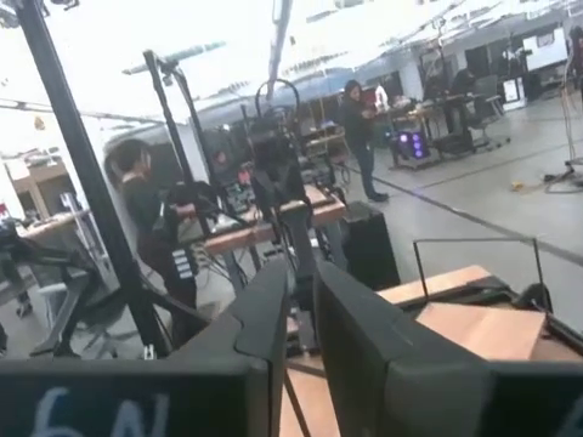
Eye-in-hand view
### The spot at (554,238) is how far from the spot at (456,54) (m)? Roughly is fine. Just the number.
3.4

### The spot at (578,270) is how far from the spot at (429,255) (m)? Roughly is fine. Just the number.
1.0

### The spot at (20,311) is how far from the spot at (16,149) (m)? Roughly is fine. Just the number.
2.1

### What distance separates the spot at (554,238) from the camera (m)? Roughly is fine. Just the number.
3.0

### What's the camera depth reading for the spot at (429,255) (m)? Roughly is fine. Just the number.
3.2

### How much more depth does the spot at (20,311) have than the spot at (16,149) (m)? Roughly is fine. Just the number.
0.7

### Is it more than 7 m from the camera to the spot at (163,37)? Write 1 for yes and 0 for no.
0

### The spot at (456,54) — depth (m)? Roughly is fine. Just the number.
5.4

